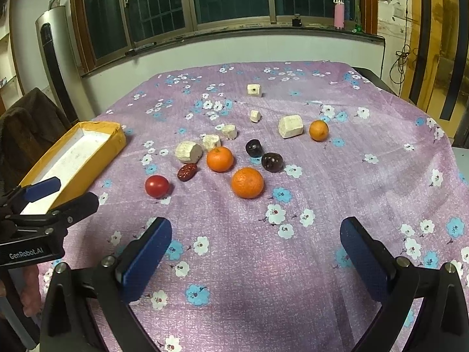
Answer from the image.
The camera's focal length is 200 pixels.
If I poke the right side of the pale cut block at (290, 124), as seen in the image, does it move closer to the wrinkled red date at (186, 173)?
yes

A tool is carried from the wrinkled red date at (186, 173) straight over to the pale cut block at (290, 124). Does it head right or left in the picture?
right

